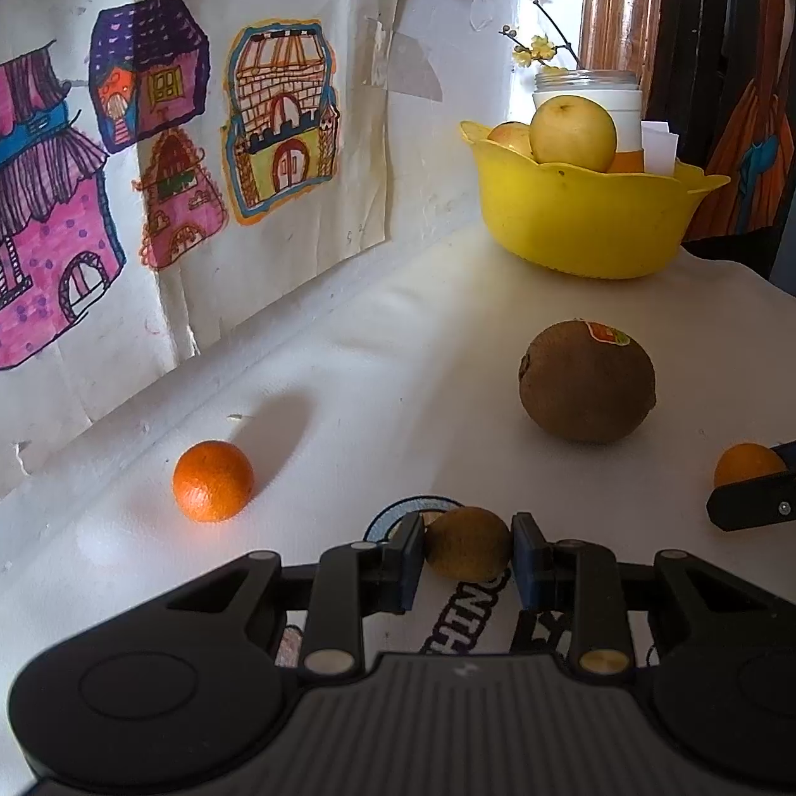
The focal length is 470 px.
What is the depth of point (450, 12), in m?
0.265
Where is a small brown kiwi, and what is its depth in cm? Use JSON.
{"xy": [466, 534], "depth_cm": 14.3}
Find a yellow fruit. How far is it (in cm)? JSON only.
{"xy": [572, 133], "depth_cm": 23.7}
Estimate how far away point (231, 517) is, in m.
0.165
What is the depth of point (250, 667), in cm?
5.4
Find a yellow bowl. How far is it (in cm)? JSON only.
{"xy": [583, 233], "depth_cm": 29.7}
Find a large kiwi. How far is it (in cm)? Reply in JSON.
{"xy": [588, 382], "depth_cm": 19.0}
